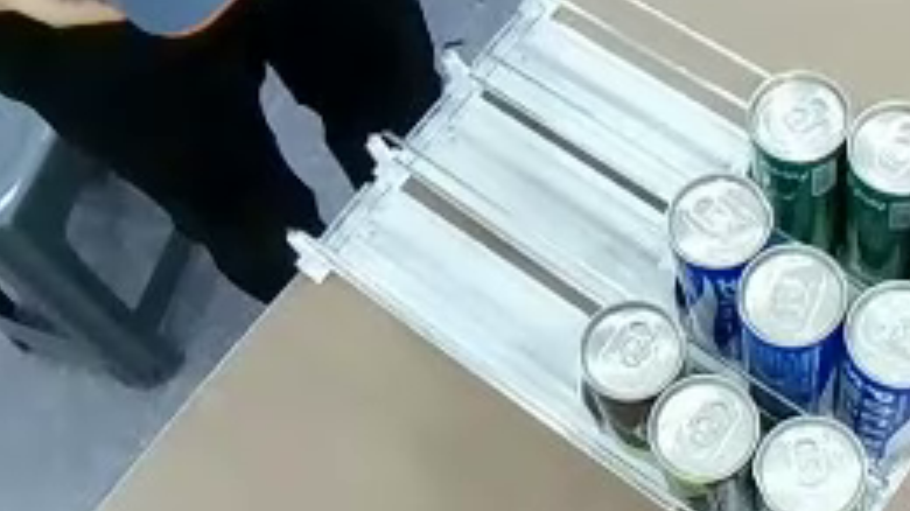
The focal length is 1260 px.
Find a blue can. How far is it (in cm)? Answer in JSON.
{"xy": [796, 288], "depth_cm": 58.3}
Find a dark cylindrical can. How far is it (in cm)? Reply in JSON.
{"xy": [796, 117], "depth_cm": 61.8}
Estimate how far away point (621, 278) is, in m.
0.745
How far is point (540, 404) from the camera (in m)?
0.719
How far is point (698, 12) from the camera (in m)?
0.820
